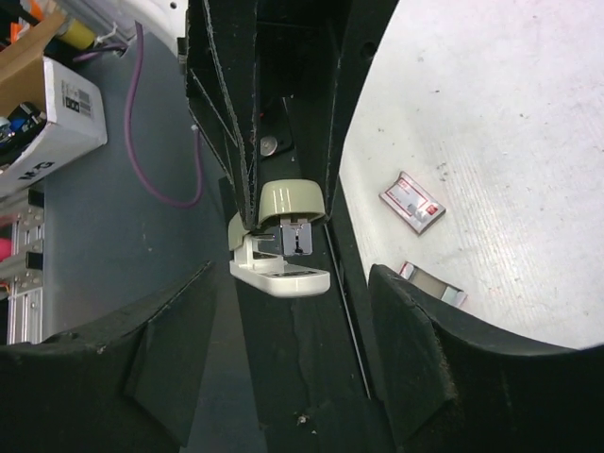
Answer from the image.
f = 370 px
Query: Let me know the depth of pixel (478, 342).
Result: About 7.2 centimetres.
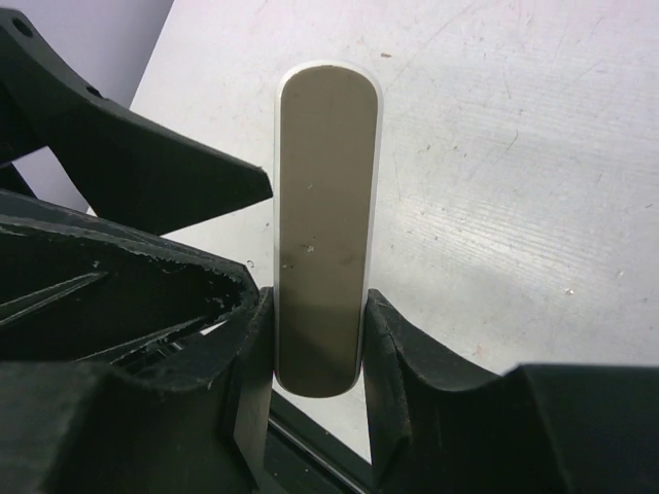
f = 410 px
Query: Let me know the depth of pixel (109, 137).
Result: About 16.0 centimetres.
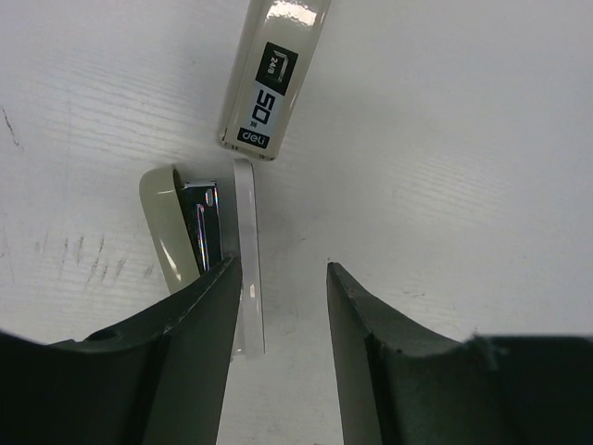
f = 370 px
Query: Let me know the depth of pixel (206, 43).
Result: About 17.0 centimetres.
